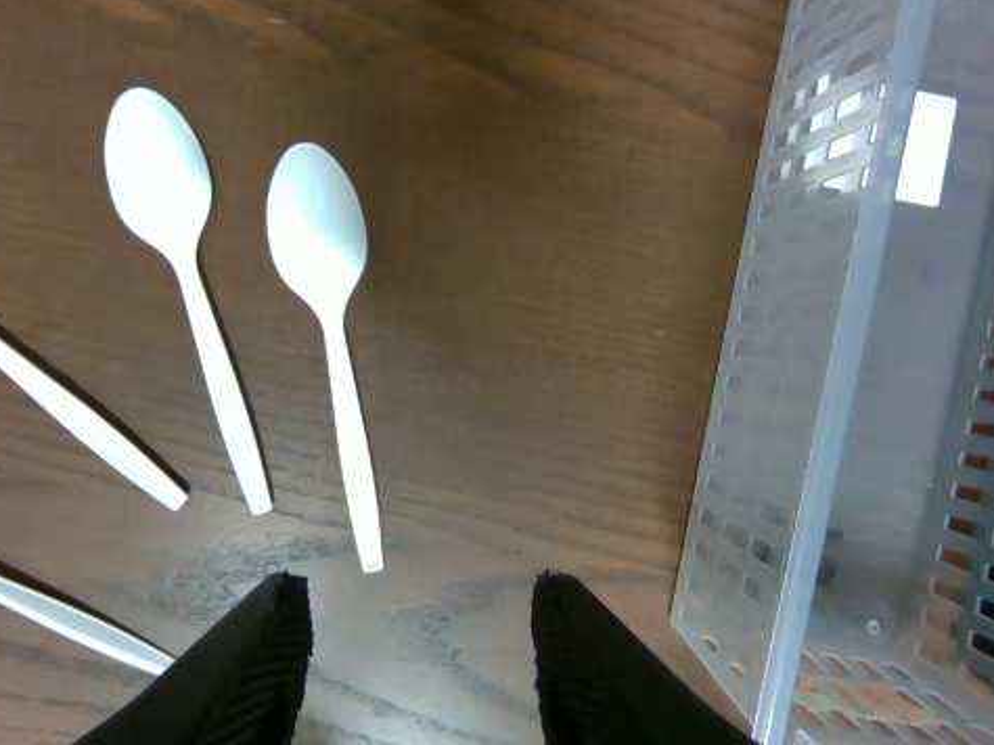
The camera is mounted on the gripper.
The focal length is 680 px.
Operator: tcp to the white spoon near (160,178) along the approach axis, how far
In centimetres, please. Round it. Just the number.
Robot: 19
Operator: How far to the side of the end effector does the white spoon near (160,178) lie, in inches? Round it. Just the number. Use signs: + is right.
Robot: -4
